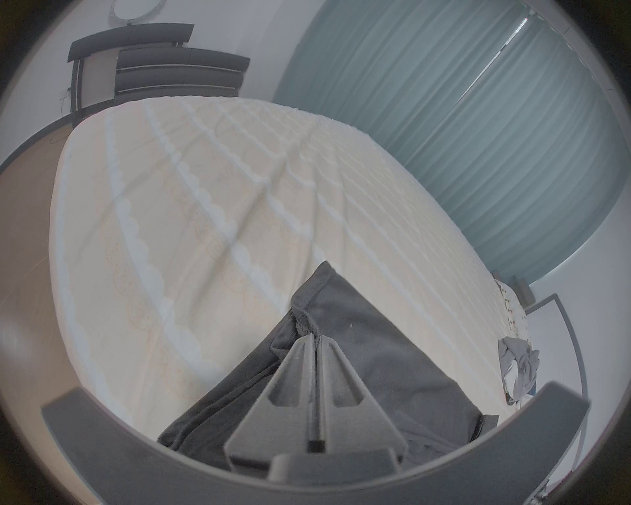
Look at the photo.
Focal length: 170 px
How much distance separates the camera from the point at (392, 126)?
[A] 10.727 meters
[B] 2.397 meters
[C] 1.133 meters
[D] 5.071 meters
[C]

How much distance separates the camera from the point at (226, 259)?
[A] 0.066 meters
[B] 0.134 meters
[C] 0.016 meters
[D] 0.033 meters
[B]

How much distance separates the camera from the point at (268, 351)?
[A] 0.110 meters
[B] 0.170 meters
[A]

